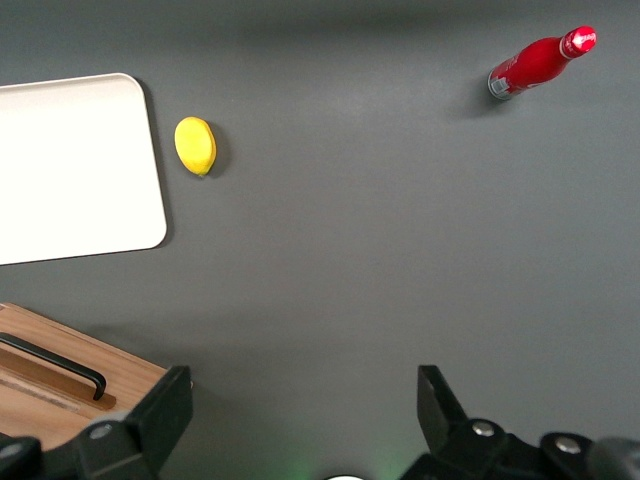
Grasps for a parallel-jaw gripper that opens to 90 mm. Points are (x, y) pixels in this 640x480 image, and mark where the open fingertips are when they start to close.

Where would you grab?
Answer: [[557, 80], [575, 15]]

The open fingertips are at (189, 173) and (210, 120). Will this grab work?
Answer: Yes

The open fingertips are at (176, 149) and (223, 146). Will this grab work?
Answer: Yes

